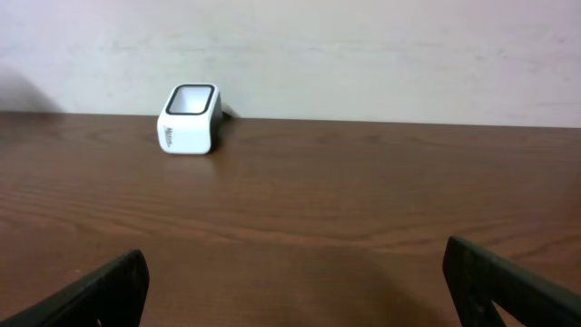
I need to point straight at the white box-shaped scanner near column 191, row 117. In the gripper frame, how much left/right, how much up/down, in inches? To center the white box-shaped scanner near column 191, row 117 on the tool axis, the gripper moves 6.2 in left and 2.3 in down.
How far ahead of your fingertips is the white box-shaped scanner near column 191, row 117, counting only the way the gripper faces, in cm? The remaining forward travel before the fingers are even with the white box-shaped scanner near column 191, row 117 is 38.3 cm.
